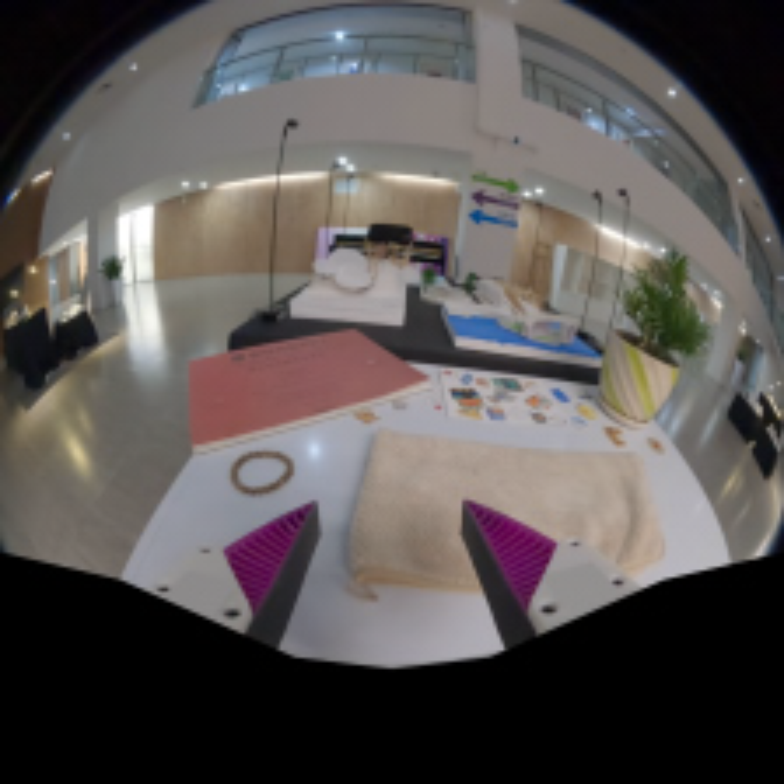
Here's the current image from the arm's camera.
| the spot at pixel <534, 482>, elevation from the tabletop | 22 mm |
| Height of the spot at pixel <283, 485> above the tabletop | 0 mm |
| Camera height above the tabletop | 247 mm |
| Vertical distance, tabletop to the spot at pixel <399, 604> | 0 mm |
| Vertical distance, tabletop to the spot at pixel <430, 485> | 16 mm |
